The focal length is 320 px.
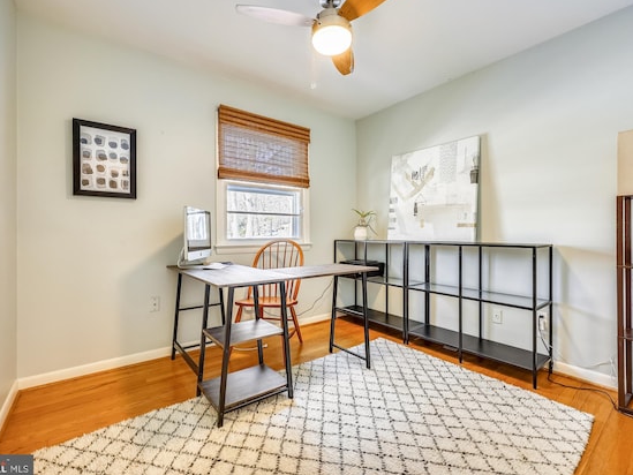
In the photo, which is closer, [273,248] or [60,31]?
[60,31]

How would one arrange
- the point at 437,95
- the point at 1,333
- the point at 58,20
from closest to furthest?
the point at 1,333 → the point at 58,20 → the point at 437,95

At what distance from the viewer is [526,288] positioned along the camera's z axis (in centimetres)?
243

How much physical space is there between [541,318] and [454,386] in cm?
89

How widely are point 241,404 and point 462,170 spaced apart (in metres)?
2.48

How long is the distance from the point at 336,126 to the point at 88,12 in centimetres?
240

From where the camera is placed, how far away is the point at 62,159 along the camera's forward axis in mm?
2216

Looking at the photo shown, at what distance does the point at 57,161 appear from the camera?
7.21 feet

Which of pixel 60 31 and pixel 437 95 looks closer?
pixel 60 31

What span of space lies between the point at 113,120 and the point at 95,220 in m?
0.76

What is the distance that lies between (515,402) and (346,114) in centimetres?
317

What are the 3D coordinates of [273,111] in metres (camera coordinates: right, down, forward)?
(-0.42, -1.27, 3.20)

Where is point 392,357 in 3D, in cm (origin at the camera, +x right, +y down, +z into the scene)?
(61, 97, 256)

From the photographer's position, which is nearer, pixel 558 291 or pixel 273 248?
pixel 558 291

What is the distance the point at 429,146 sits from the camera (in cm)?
308

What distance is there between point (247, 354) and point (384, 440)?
144 cm

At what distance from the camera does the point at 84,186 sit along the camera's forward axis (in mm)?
2276

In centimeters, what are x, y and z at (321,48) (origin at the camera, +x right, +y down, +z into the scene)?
(3, -106, 177)

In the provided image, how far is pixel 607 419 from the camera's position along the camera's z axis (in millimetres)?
1716

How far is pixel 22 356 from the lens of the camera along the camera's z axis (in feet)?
6.94

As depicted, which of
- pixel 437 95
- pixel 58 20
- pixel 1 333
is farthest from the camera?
pixel 437 95

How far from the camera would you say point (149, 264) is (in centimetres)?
255

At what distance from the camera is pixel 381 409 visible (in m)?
1.82
